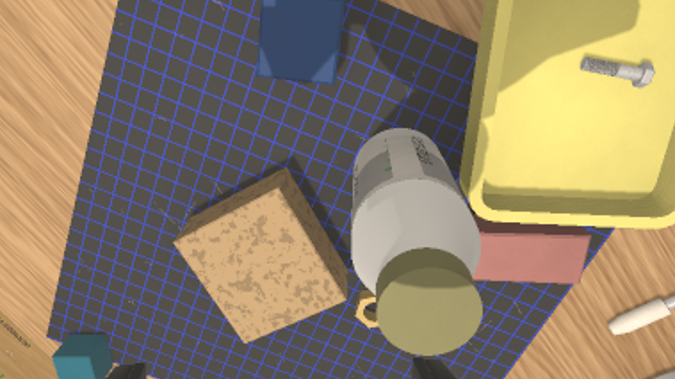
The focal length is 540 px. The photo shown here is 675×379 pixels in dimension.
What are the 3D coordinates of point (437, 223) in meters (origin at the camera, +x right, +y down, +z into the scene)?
(0.031, 0.011, 0.176)

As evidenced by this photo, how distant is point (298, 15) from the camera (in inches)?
8.91

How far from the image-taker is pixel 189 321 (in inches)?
12.52

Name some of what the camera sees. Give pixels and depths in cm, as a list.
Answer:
- nut [365, 314]: 30.5 cm
- block [300, 36]: 22.9 cm
- bottle [415, 244]: 16.8 cm
- box [264, 257]: 26.3 cm
- cube [82, 362]: 30.2 cm
- bolt [618, 70]: 25.3 cm

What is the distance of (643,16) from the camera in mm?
253

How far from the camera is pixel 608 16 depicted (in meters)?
0.253

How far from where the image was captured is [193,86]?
0.888 feet

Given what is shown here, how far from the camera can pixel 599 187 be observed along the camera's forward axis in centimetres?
27.9

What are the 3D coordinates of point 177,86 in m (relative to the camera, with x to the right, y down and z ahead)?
(-0.082, -0.052, 0.271)

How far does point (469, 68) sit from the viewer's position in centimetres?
26.5

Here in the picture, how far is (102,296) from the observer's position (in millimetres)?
314
